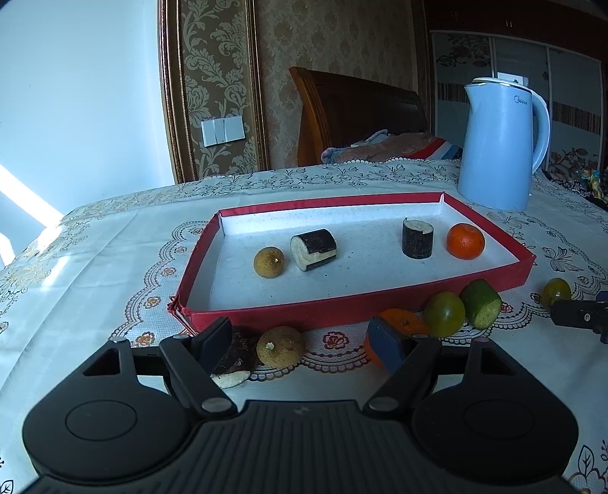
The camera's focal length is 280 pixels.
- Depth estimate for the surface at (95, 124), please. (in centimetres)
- Around 61.2cm.
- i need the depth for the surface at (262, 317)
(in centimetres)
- Around 18.3cm.
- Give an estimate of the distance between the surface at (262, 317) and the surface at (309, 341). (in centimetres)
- Around 4.1cm.
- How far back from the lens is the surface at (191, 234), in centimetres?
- Around 37.2cm.
